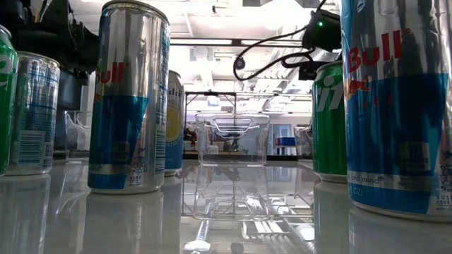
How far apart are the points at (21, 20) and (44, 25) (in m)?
0.050
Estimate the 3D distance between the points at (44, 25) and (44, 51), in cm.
4.7
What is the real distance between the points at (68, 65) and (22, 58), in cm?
6.3
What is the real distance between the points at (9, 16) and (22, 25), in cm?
2.3
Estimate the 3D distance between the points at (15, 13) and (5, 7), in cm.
1.3
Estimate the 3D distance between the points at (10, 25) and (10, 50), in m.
0.059
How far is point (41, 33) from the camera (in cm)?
38.0
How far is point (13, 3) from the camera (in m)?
0.377
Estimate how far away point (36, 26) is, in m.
0.385
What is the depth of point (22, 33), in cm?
37.0
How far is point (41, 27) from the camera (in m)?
0.388
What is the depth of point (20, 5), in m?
0.389
